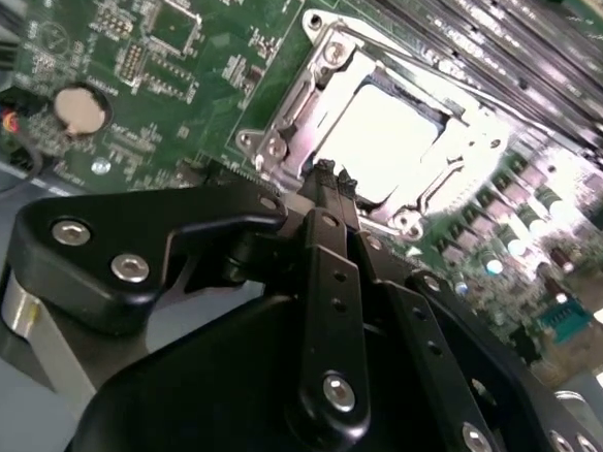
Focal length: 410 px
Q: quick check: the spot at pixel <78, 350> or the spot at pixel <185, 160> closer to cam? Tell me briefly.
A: The closer one is the spot at pixel <78, 350>.
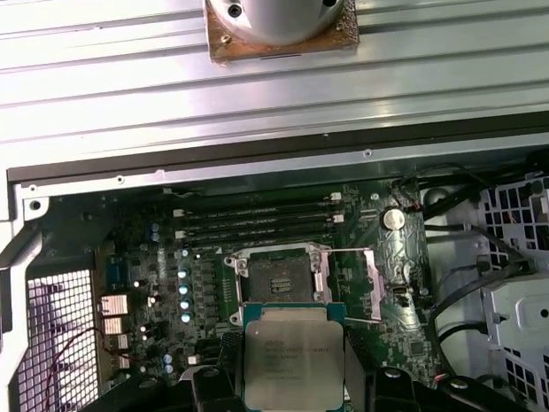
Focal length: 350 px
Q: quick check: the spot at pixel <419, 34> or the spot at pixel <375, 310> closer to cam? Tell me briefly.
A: The closer one is the spot at pixel <375, 310>.
